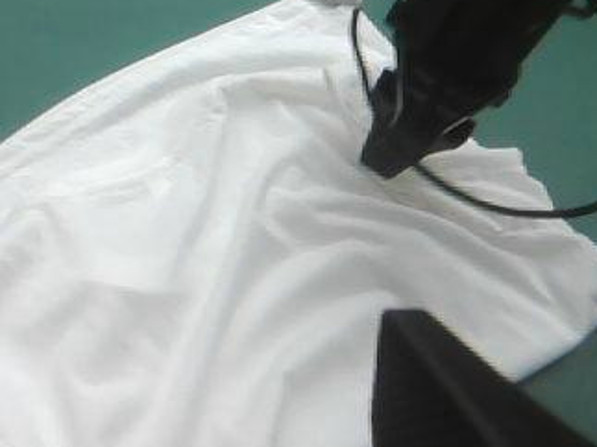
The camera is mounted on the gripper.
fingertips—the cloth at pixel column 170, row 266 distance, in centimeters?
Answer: The fingertips are 43.4 centimeters from the cloth at pixel column 170, row 266.
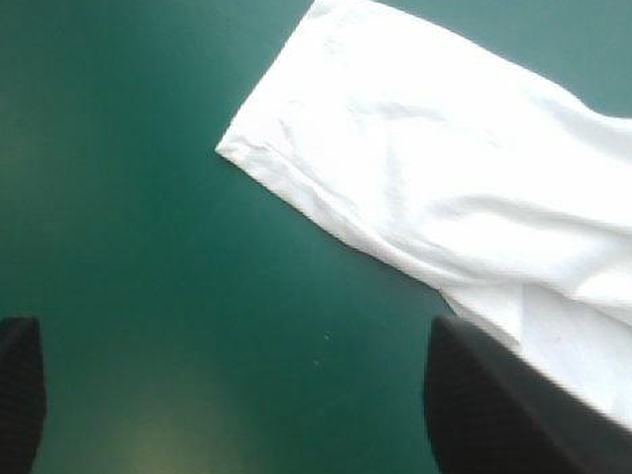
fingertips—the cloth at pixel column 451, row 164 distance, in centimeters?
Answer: The fingertips are 23.9 centimeters from the cloth at pixel column 451, row 164.
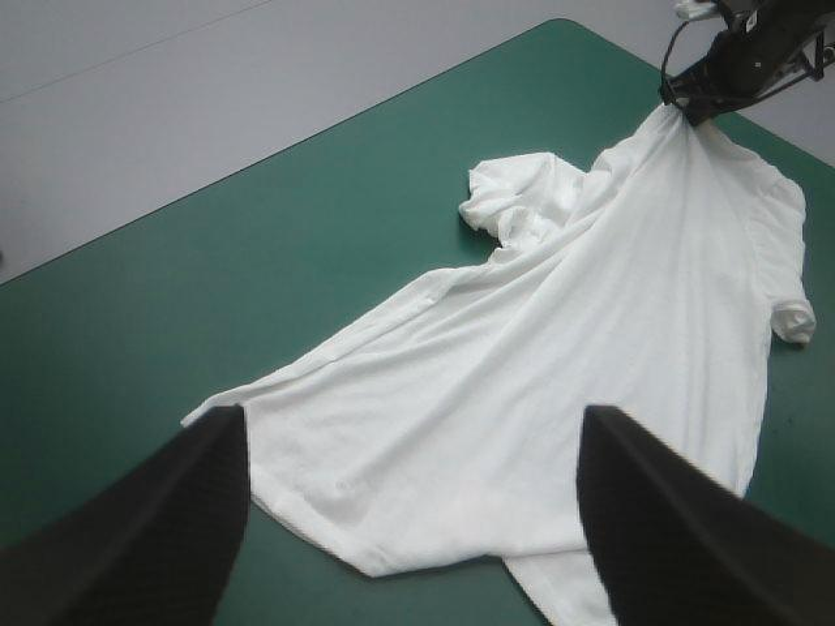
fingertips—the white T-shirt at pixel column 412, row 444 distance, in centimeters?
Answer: The fingertips are 42.1 centimeters from the white T-shirt at pixel column 412, row 444.
